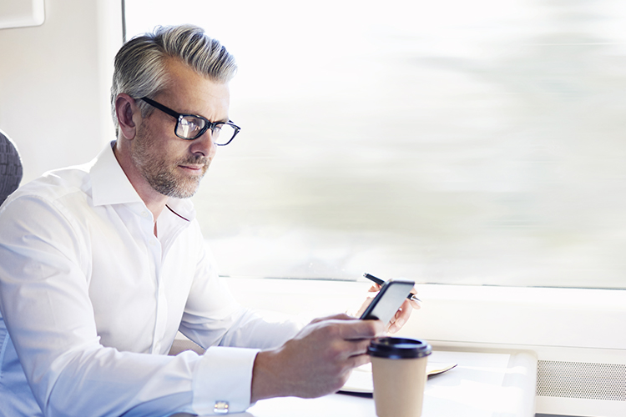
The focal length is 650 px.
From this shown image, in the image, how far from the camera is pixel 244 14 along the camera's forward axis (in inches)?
68.5

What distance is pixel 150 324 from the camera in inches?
50.6

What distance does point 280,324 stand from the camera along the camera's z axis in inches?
53.5

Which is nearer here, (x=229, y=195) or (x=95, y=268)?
(x=95, y=268)

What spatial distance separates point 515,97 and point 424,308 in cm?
54

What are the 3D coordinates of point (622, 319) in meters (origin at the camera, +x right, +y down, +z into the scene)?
(0.67, 0.24, 1.38)

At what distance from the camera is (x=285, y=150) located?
1705 mm

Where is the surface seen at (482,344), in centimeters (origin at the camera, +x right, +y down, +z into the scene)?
(39, 31, 147)

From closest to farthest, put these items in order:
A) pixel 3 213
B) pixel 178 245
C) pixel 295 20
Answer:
1. pixel 3 213
2. pixel 178 245
3. pixel 295 20

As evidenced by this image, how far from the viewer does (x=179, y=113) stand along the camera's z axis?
1252 mm

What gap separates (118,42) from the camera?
71.0 inches

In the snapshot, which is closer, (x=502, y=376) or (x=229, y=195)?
(x=502, y=376)

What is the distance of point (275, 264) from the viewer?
1.72 metres

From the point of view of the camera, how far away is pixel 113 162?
1.26 meters

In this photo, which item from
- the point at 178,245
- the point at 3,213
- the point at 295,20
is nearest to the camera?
the point at 3,213

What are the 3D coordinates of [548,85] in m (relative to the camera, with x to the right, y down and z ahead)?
(0.55, -0.29, 1.49)

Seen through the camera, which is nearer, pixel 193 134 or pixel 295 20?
pixel 193 134

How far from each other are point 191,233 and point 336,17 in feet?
2.18

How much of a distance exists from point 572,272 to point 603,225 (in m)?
0.13

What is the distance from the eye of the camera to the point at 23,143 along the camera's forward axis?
5.97 feet

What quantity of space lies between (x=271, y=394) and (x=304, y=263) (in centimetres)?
75

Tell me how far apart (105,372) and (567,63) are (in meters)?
1.19

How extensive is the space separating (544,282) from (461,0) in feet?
2.31
